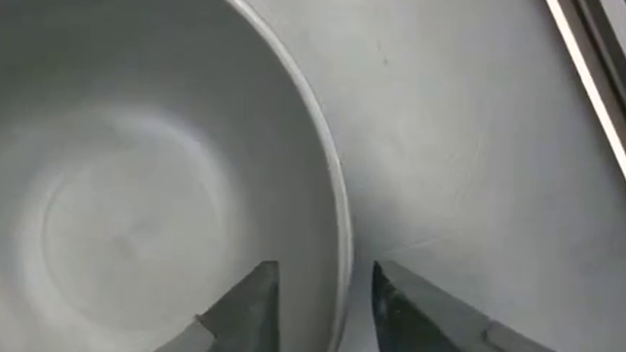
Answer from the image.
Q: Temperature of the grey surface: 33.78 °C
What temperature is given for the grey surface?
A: The grey surface is listed at 33.78 °C.
Q: Point [84, 306] is how far from the camera? (in cm) Round it.
A: 15 centimetres
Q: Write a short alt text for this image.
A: Two dark gripper fingers straddle the rim of a round grey vessel on a grey surface.
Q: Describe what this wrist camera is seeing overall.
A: A round grey bowl or pan, cut off by the left side of the image, rests on a smooth grey surface. Two dark gripper fingers reach in from the bottom edge, one on each side of the rim. A bright strip beside a dark edge runs diagonally through the upper right corner.
Q: Verify: point [23, 67] has smaller depth from the camera than point [437, 252].
A: Yep
Q: So is point [79, 117] further from the camera than 10 centimetres, would you say?
A: Yep
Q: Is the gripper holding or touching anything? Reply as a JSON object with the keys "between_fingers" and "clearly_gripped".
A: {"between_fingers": "rim of a round grey bowl or pan", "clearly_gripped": false}
Q: Along the viewing direction, how far away is the black bowl at [76, 197]? (in cm) Round it.
A: 15 centimetres
